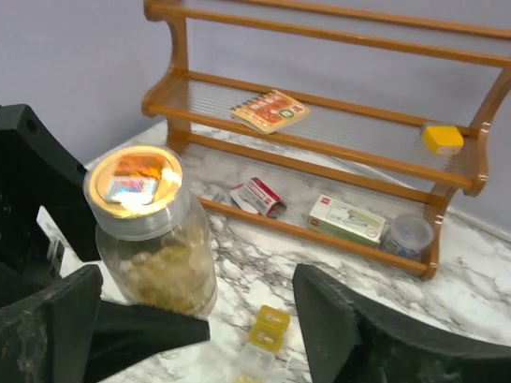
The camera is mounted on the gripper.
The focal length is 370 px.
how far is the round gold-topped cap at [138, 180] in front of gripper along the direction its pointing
about 2.1cm
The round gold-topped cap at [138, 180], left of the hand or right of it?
left
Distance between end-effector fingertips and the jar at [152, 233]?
about 2.5cm
